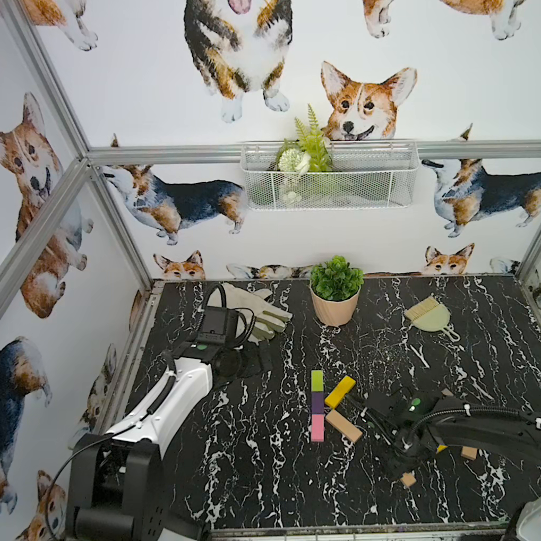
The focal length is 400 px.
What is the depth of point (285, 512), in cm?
81.4
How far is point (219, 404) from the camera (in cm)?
97.4
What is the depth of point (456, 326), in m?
1.13
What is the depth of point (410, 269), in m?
1.27
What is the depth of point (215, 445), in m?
0.91
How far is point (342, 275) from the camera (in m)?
1.03
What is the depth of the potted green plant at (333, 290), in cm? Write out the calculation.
Edges: (325, 324), (341, 255)
True span ~ 19.3 cm
Span in pixels = sqrt((341 - 325)**2 + (324 - 255)**2) = 71 px
Depth = focal length * true span / span in pixels = 400 * 19.3 / 71 = 108.7 cm
